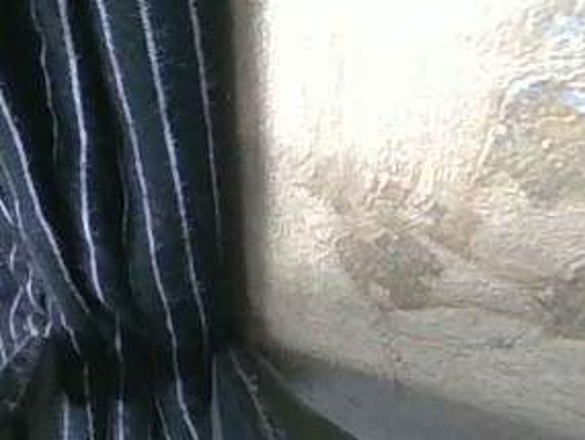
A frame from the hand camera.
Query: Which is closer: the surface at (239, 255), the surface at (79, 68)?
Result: surface at (79, 68)
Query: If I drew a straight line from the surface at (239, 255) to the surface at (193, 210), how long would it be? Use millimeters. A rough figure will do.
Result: 17
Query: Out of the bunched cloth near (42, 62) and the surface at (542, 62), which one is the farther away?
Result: bunched cloth near (42, 62)
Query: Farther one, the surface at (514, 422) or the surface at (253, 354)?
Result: surface at (253, 354)
